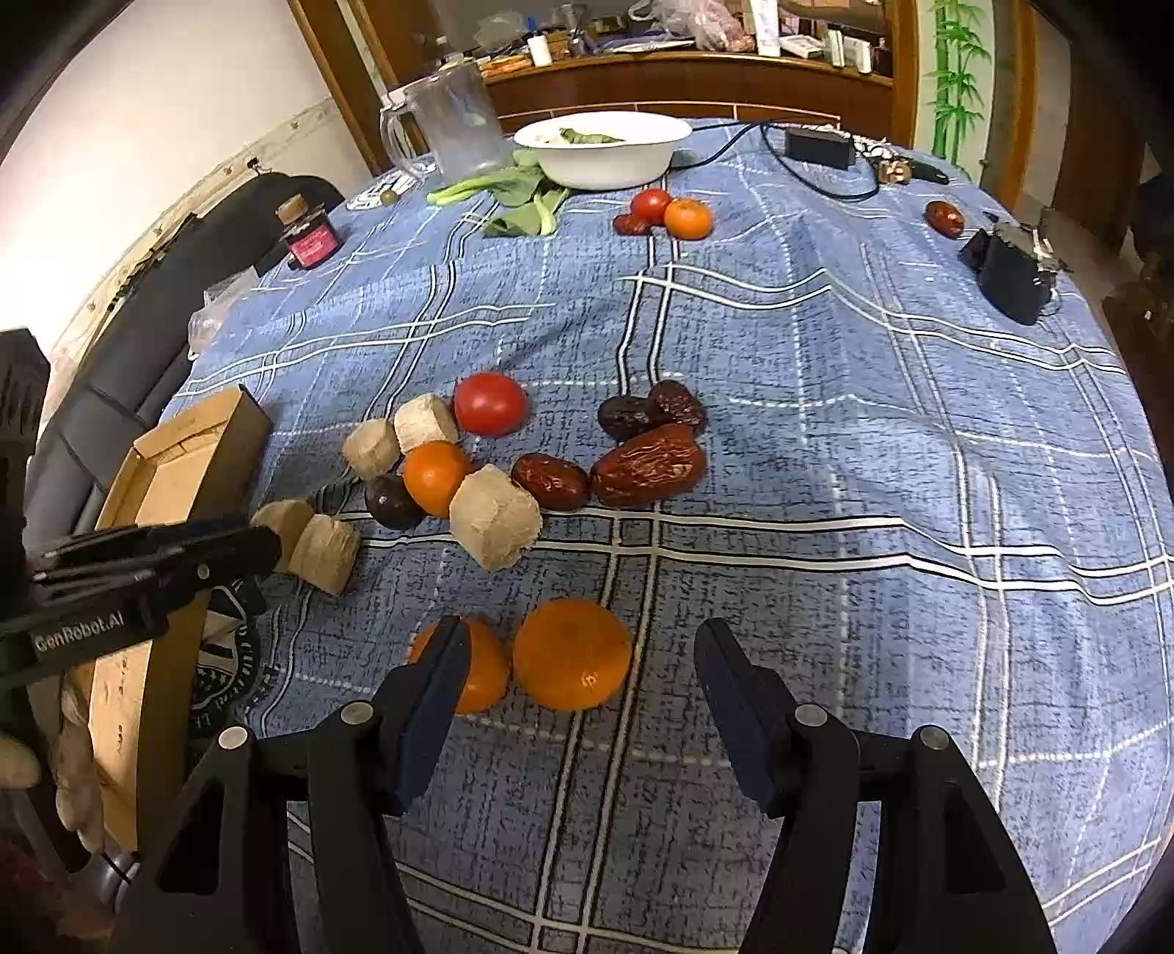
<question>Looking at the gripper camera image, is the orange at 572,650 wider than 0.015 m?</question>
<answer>yes</answer>
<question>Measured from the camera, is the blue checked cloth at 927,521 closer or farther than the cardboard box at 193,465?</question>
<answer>closer</answer>
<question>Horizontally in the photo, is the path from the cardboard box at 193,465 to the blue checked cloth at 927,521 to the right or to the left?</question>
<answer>right</answer>
